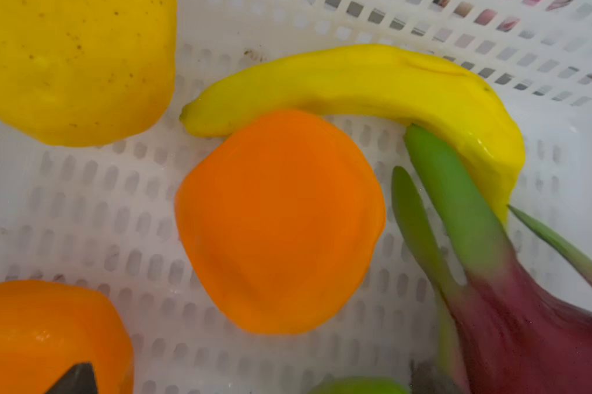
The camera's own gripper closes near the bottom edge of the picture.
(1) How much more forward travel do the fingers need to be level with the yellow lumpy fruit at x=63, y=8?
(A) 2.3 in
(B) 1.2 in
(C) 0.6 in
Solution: A
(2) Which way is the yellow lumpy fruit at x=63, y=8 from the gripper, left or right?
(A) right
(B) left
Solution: B
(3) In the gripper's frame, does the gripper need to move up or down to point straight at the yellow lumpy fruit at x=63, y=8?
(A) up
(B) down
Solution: A
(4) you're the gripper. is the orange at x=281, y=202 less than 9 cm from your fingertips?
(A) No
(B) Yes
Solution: B
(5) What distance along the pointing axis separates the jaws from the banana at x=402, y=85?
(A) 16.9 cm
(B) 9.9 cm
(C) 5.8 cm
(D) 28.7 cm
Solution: B
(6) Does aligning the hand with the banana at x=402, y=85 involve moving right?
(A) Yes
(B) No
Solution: A
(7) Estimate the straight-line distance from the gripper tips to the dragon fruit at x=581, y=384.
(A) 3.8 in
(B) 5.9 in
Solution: A
